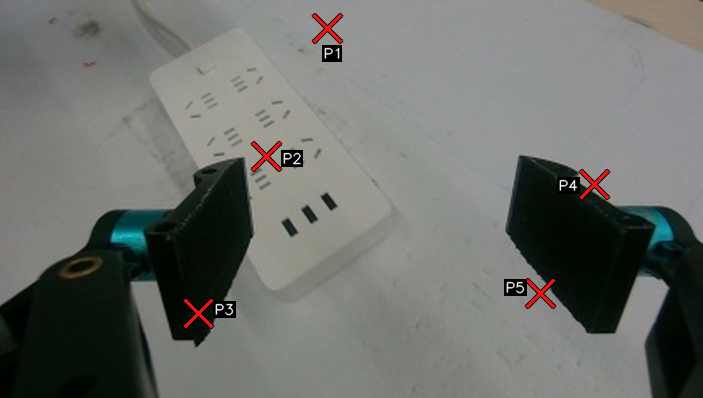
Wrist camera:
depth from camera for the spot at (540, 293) approx. 21.0cm
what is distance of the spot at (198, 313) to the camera approx. 7.8cm
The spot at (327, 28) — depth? approx. 33.1cm
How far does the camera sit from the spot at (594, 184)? approx. 23.6cm
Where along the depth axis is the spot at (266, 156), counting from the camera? approx. 23.8cm
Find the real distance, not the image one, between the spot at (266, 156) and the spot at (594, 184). approx. 21.7cm
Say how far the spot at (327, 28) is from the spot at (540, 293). approx. 27.7cm
